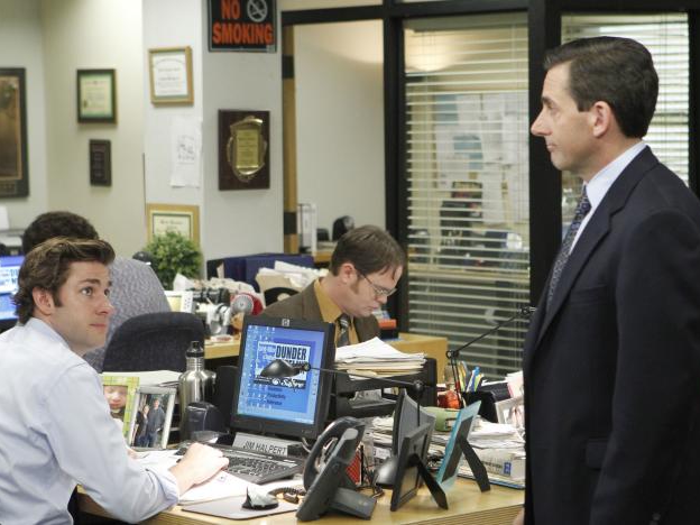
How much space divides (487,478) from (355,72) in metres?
6.34

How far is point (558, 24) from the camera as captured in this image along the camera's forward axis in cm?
611

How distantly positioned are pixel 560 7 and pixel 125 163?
13.2 feet

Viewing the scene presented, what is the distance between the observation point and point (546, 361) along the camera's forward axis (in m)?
2.52

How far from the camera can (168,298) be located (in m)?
6.24

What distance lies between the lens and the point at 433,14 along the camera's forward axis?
23.1ft

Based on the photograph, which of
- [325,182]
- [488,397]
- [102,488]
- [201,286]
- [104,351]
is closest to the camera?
[102,488]

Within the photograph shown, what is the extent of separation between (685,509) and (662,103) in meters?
4.40

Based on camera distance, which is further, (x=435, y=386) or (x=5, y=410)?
(x=435, y=386)

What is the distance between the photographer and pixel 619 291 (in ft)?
7.79

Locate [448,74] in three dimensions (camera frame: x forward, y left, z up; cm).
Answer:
(712, -51, 98)

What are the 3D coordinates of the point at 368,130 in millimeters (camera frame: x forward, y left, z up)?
(9642, -131, 934)

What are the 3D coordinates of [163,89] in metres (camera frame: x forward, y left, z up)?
(7.53, 1.03, 0.96)

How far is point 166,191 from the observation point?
7.60 meters

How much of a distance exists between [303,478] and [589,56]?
132 centimetres

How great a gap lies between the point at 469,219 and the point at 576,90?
15.3 ft

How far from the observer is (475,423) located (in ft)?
12.2

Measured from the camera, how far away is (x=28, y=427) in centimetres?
311

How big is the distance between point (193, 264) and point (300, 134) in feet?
7.28

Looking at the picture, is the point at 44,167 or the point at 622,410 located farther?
the point at 44,167

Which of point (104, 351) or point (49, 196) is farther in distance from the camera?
point (49, 196)

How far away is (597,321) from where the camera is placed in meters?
2.44

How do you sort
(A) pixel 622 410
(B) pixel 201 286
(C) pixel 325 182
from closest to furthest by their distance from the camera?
(A) pixel 622 410 < (B) pixel 201 286 < (C) pixel 325 182
